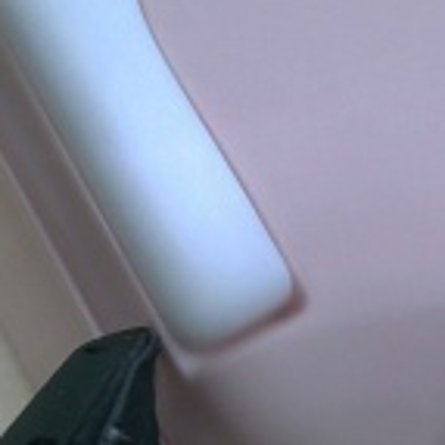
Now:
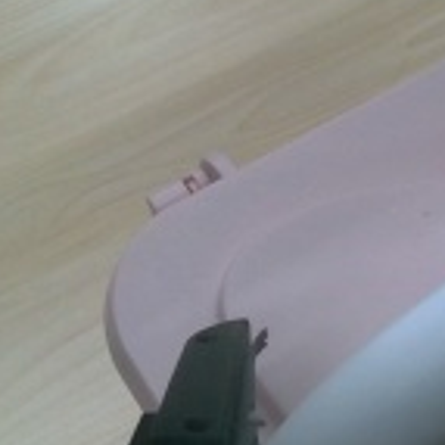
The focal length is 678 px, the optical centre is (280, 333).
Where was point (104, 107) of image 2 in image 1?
out of view
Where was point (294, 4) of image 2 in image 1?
out of view
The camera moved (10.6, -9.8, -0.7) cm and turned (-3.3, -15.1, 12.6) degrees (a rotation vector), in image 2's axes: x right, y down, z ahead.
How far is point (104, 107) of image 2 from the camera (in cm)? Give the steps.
In image 1: out of view, so can't triangulate
Depth ~ 31.3 cm
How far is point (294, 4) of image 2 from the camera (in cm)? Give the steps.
In image 1: out of view, so can't triangulate
Depth ~ 33.8 cm
